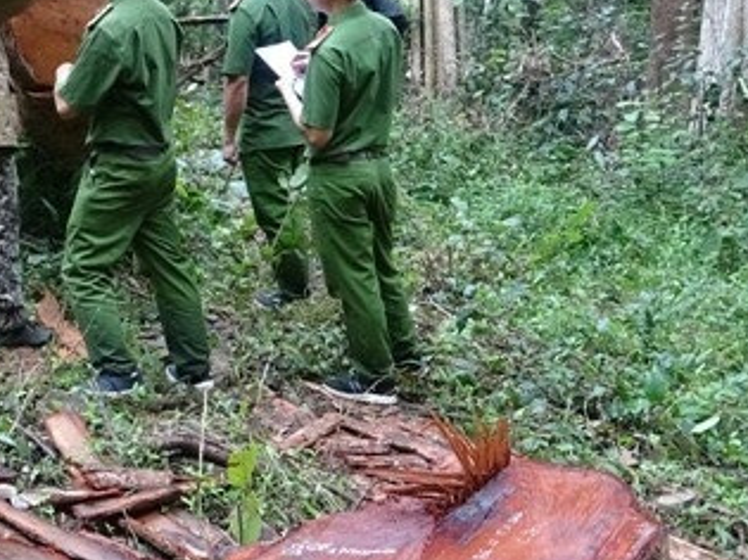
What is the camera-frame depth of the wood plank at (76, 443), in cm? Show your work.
Edges: (60, 411), (85, 470)
Real span across the view ≈ 26.1 cm
Span in pixels = √((85 − 60)² + (470 − 411)²) = 64 px
Focal length ≈ 1250 px
Depth = focal length × real span ÷ span in pixels = 1250 × 26.1 ÷ 64 = 509.8 cm
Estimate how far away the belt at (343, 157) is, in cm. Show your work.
Edges: (309, 161), (387, 154)
Real span across the view ≈ 36.3 cm
Span in pixels = √((387 − 309)² + (161 − 154)²) = 78 px
Depth = focal length × real span ÷ span in pixels = 1250 × 36.3 ÷ 78 = 581.7 cm
